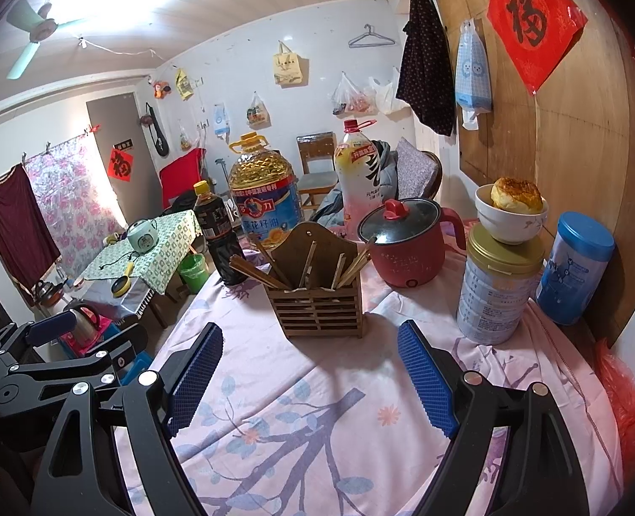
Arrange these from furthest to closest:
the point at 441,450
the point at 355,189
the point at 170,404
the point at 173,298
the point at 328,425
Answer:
the point at 173,298 → the point at 355,189 → the point at 328,425 → the point at 441,450 → the point at 170,404

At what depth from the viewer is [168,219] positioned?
186.6 centimetres

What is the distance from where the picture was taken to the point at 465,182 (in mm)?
1071

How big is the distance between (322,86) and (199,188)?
213.7cm

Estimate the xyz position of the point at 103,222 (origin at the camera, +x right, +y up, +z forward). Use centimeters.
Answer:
(-208.2, 33.9, 188.0)

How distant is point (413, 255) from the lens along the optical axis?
0.445 m

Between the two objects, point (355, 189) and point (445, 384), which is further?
point (355, 189)

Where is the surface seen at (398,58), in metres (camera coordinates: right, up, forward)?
(0.757, 1.813, 1.778)

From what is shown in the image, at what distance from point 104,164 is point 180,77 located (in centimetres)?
126.2

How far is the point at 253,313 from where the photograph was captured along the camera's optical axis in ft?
1.779

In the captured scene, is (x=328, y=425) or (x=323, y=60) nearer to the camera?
(x=328, y=425)

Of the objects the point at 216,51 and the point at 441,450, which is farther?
the point at 216,51

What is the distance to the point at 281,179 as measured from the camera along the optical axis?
1.925 ft

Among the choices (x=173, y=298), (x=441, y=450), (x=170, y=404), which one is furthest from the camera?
(x=173, y=298)

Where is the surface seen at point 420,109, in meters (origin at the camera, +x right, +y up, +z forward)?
(0.494, 0.704, 1.026)

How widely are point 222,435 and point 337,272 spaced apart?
1.023ft

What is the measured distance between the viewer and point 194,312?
0.563 m

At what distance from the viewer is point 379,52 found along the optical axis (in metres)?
1.777

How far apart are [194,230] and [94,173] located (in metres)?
1.341

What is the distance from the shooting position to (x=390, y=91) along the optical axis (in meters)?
1.920

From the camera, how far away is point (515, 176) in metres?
0.601

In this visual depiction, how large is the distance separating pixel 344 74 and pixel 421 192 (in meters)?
1.756

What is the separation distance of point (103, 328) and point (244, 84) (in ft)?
8.000
